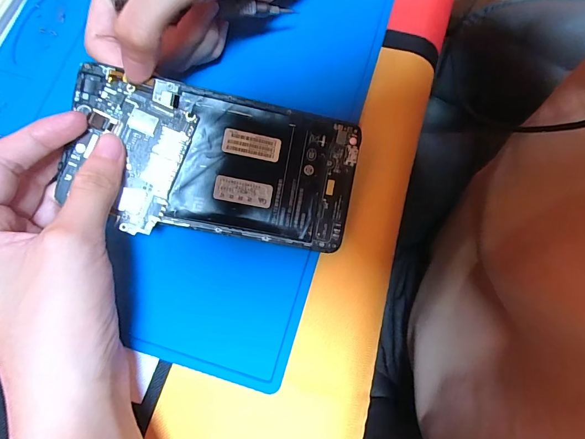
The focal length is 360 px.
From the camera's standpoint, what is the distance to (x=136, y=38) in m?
0.151

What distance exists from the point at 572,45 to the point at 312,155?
47.5cm

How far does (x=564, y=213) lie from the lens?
0.879 ft

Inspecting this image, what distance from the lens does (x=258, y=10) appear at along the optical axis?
207 millimetres

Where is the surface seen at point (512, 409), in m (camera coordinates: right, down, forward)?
(0.169, 0.147, 0.274)

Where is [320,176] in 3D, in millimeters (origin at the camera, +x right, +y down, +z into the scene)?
(16, -24, 197)

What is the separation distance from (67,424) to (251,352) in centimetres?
9.0

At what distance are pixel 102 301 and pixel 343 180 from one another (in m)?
0.130

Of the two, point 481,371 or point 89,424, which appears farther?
point 481,371

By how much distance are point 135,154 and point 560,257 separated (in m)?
0.289

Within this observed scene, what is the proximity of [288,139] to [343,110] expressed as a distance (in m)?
0.064

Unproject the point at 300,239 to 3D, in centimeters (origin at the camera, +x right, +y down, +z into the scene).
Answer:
(0.4, 1.1, 19.6)

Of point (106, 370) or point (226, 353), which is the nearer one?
point (106, 370)

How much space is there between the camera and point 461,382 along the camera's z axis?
32.7 cm

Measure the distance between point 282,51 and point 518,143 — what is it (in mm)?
235

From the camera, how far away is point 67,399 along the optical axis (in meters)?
0.125

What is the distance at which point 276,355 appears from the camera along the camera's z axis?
0.195 meters

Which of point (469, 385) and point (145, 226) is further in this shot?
point (469, 385)

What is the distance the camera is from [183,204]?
7.27 inches

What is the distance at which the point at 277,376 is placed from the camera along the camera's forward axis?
18.8 cm

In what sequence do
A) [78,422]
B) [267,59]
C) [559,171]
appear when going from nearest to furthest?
[78,422]
[267,59]
[559,171]

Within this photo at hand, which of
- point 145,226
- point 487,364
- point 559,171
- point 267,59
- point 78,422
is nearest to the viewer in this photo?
point 78,422

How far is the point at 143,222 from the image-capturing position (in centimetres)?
17.8
